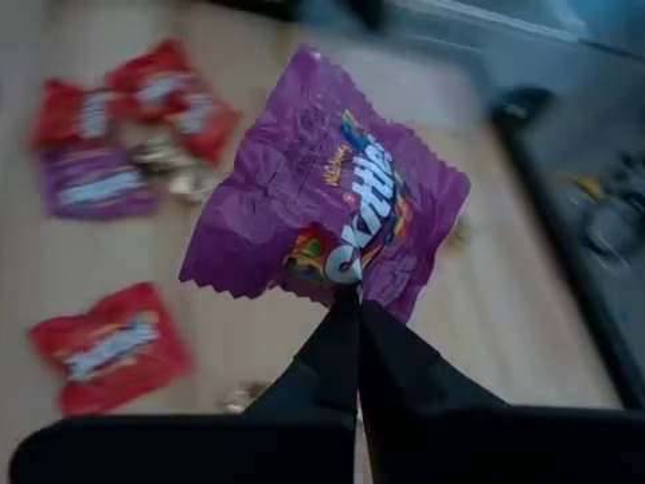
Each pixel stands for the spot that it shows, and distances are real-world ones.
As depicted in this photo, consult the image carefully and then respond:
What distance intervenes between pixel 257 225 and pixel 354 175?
27 millimetres

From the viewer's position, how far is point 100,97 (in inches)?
13.91

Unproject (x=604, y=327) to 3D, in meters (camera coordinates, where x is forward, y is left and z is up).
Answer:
(0.441, -0.277, -0.084)

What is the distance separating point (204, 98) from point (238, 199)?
1.050ft

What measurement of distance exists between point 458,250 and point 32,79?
0.417 metres

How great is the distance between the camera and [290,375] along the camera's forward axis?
0.223ft

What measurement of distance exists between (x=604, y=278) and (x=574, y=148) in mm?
872

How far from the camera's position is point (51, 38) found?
386mm

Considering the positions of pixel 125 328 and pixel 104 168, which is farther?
pixel 104 168

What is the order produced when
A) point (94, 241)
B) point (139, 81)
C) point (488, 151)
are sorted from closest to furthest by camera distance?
1. point (94, 241)
2. point (139, 81)
3. point (488, 151)

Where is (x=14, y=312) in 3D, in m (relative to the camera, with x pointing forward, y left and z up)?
(0.264, 0.195, -0.045)

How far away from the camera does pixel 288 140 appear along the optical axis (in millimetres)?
105

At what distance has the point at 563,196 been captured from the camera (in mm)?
2154

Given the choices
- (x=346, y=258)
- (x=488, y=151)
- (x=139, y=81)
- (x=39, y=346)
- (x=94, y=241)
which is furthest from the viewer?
(x=488, y=151)

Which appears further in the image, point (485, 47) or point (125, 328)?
point (485, 47)

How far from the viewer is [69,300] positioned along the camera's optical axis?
28.0cm

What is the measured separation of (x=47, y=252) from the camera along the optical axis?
11.44 inches

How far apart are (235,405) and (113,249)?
0.142 metres

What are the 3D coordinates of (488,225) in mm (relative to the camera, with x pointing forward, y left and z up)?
(477, -177, 18)

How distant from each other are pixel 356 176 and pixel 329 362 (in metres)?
0.049

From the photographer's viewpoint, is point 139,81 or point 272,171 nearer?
point 272,171

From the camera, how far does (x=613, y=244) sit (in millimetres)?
2045

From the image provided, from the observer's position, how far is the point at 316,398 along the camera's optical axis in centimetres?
6.1
